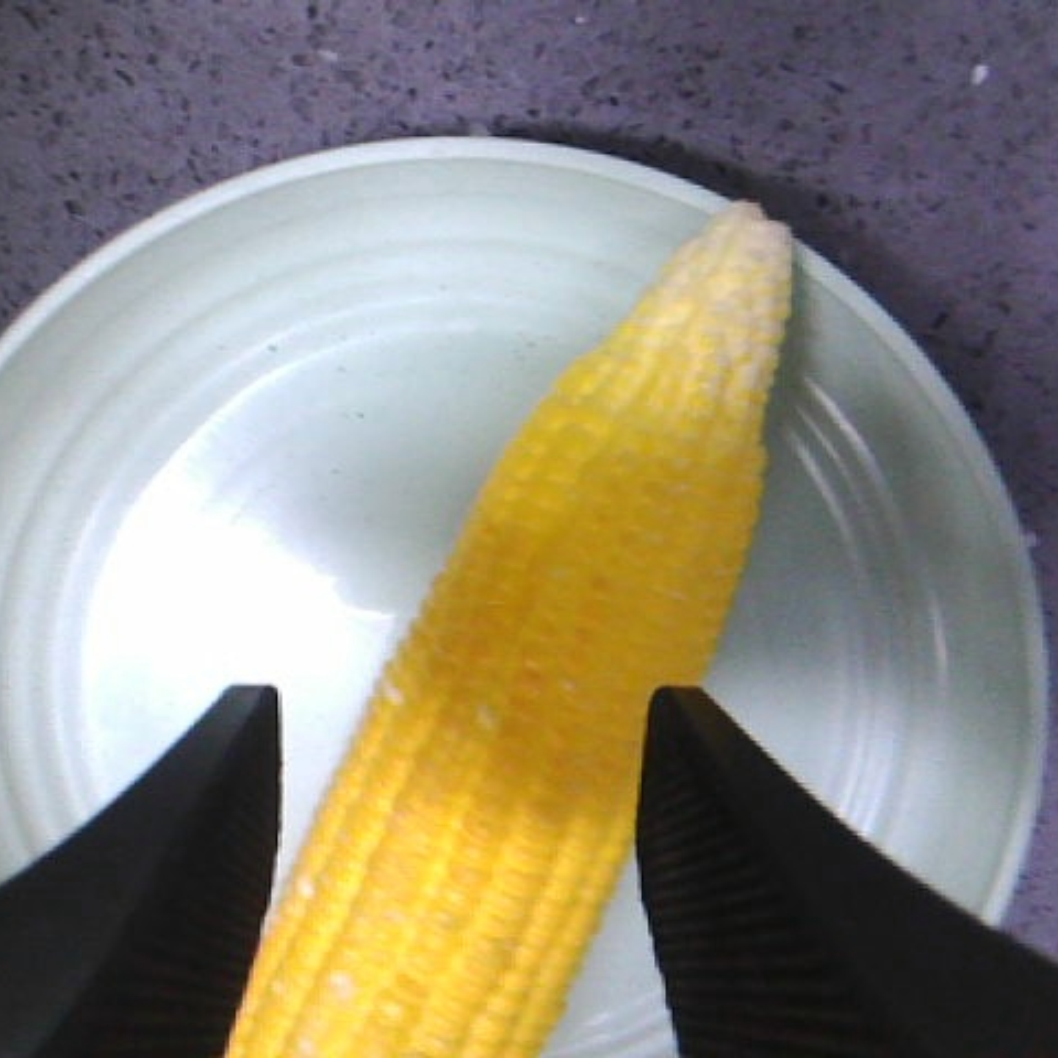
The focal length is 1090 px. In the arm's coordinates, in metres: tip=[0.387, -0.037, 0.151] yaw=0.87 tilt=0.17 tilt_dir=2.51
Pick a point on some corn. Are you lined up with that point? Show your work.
Corn: at (457, 869)
Where the gripper would land: (468, 630)
Offset right in the image ≈ -0.001 m
Offset up in the image ≈ -0.039 m
Image right, in the arm's axes = (cos(yaw), sin(yaw)) = (cos(0.87), sin(0.87)) = (0.645, 0.764)
Image up, in the arm's axes = (-sin(yaw), cos(yaw)) = (-0.764, 0.645)
Move = offset right × image right + offset up × image up = -0.001 × (0.645, 0.764) + (-0.039) × (-0.764, 0.645) = (0.029, -0.026) m
Goal = tip + move = (0.387, -0.037) + (0.029, -0.026) = (0.416, -0.063) m
Distance to move = √(0.029² + (-0.026)²) = 0.039 m
Lined up (within 0.02 m)? 0.039 ≥ 0.02, so no
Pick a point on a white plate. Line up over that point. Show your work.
White plate: at (197, 483)
Where the gripper would land: (468, 630)
Offset right in the image ≈ -0.050 m
Offset up in the image ≈ 0.016 m
Image right, in the arm's axes = (cos(yaw), sin(yaw)) = (cos(0.87), sin(0.87)) = (0.645, 0.764)
Image up, in the arm's axes = (-sin(yaw), cos(yaw)) = (-0.764, 0.645)
Move = offset right × image right + offset up × image up = -0.050 × (0.645, 0.764) + 0.016 × (-0.764, 0.645) = (-0.044, -0.028) m
Goal = tip + move = (0.387, -0.037) + (-0.044, -0.028) = (0.343, -0.065) m
Distance to move = √((-0.044)² + (-0.028)²) = 0.052 m
Already lined up (within 0.02 m)? 0.052 ≥ 0.02, so no
